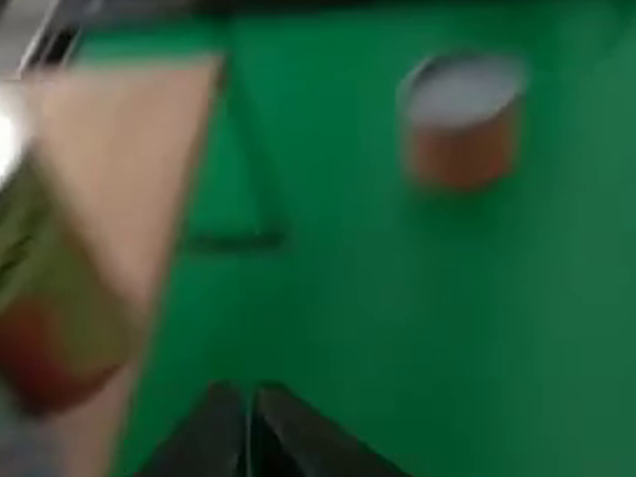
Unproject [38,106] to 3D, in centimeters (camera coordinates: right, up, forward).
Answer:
(-14.2, 6.8, 37.1)

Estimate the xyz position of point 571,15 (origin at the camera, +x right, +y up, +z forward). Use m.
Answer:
(0.171, 0.154, 0.573)

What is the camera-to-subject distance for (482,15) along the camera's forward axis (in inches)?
23.21

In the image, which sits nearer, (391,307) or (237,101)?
(391,307)

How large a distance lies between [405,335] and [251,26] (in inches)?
12.48

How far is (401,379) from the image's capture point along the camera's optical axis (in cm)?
41.4

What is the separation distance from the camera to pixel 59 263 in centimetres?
22.0

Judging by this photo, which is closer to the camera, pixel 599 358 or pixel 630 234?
pixel 599 358

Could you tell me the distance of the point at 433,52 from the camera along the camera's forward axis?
0.572 metres

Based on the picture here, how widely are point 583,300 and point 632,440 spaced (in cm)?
8.0

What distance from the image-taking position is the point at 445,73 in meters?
0.475

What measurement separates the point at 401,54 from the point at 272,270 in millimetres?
204

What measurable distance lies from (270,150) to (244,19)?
0.516 ft

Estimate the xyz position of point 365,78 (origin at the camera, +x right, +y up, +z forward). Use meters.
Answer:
(0.031, 0.114, 0.566)

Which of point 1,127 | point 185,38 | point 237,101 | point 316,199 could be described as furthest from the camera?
point 185,38

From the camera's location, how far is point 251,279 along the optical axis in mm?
468

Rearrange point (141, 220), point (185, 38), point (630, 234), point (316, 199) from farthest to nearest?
point (185, 38), point (316, 199), point (630, 234), point (141, 220)

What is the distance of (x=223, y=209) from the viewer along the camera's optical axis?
0.508m

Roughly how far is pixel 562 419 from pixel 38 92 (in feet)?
1.012

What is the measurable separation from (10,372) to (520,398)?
265mm

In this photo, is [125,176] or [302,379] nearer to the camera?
[125,176]

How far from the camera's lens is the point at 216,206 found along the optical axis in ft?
1.669

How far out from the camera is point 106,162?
335 mm
